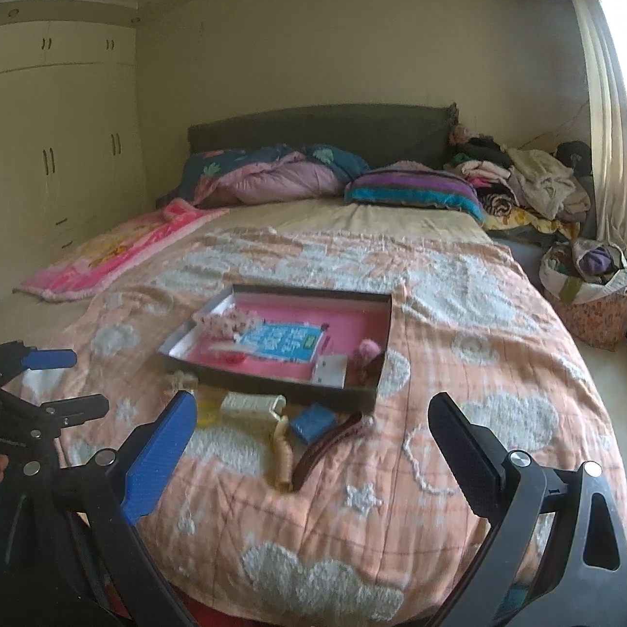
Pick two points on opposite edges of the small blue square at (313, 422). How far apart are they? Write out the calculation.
Physical span ≈ 3.2 cm
Opposite edges: (304, 410), (323, 434)
Span in the image = √((323 - 304)² + (434 - 410)²) = 31 px
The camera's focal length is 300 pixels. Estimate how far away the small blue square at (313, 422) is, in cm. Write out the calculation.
Distance = focal length × physical span / span in the image = 300 × 3.2 / 31 = 31.0 cm
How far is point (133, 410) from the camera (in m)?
0.335
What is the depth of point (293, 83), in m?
1.867
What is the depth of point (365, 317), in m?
0.485
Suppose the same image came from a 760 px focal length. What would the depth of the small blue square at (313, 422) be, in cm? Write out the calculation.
Distance = focal length × physical span / span in the image = 760 × 3.2 / 31 = 78.5 cm
